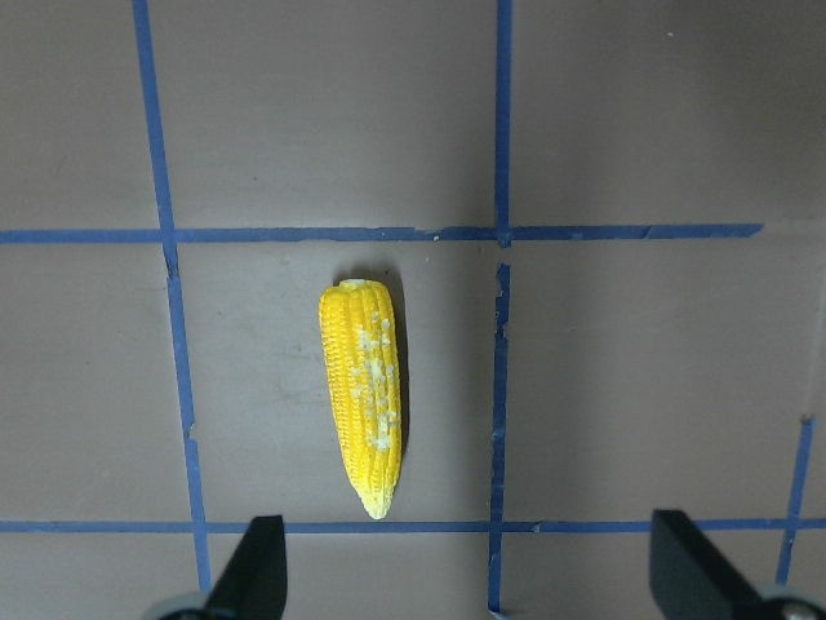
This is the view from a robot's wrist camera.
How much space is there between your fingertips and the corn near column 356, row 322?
About 24.6 cm

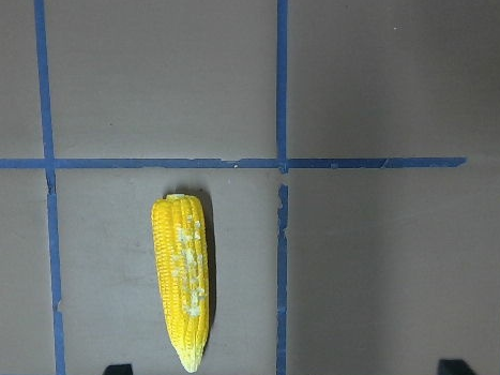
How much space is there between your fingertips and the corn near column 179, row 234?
About 31.8 cm

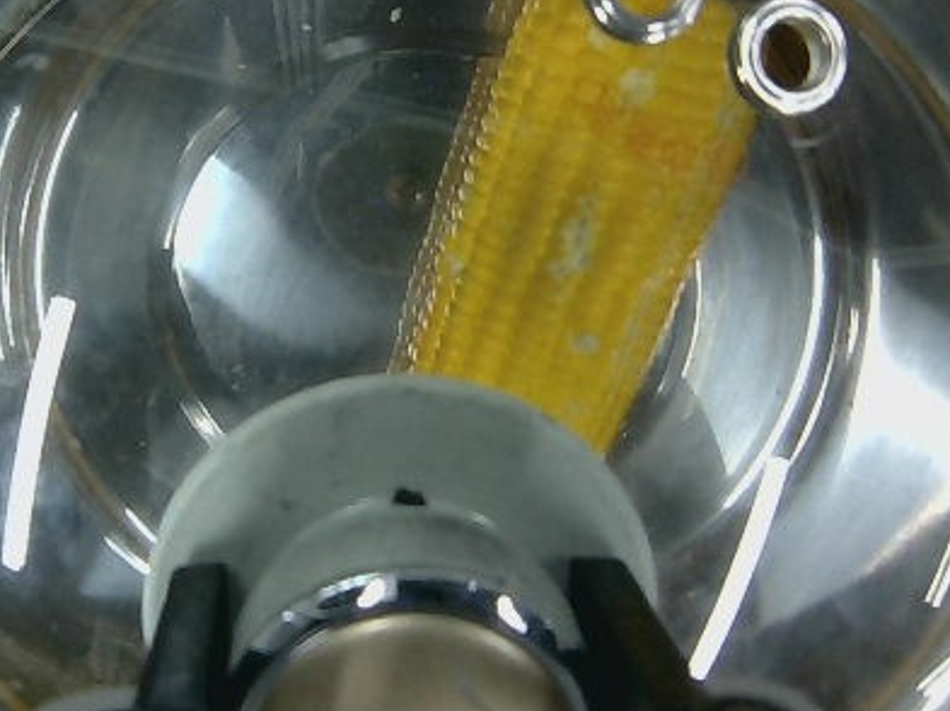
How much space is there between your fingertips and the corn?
About 10.1 cm

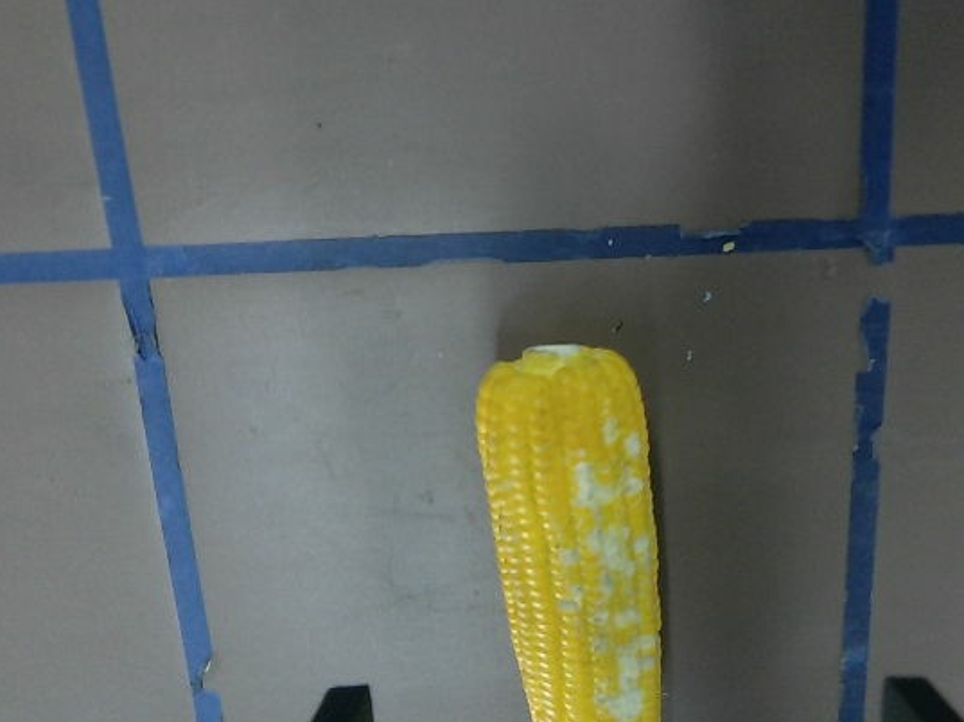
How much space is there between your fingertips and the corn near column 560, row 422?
About 9.4 cm

